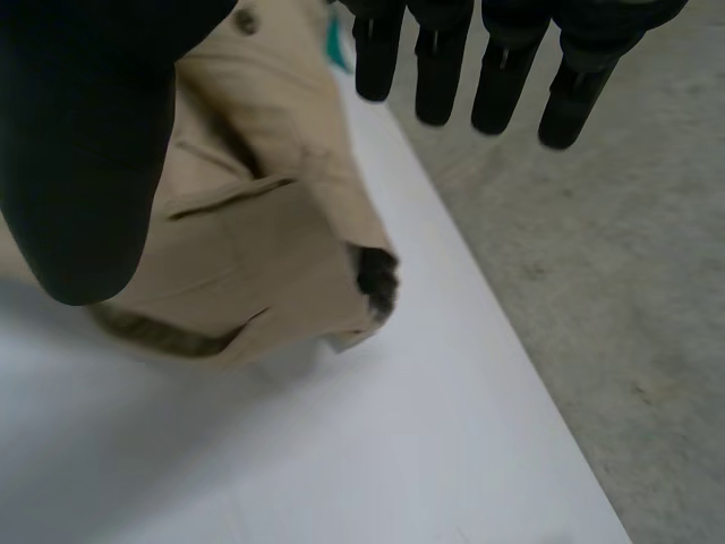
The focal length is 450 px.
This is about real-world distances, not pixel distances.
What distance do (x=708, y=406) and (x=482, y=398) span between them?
310mm

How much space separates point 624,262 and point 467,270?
0.685ft

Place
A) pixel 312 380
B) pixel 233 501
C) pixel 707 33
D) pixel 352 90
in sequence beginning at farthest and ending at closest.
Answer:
1. pixel 352 90
2. pixel 707 33
3. pixel 312 380
4. pixel 233 501

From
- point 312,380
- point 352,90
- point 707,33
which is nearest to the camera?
point 312,380

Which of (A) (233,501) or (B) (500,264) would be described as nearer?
(A) (233,501)

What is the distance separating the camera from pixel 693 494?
554mm

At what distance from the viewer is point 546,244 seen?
2.151 feet

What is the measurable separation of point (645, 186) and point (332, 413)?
0.527 m

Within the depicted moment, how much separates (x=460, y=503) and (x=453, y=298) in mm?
260

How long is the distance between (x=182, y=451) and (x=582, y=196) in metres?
0.605

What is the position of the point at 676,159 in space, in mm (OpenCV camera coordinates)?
(406, -139, 564)

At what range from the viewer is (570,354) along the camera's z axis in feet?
2.088

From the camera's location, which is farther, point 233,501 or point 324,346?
point 324,346

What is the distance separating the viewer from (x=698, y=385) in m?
0.552

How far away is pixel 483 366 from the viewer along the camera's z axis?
0.522 m

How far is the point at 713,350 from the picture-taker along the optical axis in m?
0.543

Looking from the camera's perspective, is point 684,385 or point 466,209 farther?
point 466,209

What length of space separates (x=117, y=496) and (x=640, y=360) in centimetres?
62.2

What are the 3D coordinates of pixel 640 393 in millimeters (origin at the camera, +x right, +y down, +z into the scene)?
(374, 167, 587)

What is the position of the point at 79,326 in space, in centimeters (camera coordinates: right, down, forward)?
(-13.5, 2.8, 21.4)

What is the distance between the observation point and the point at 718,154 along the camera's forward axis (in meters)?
0.540

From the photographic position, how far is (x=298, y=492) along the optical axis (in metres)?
0.252

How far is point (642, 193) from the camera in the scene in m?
0.585
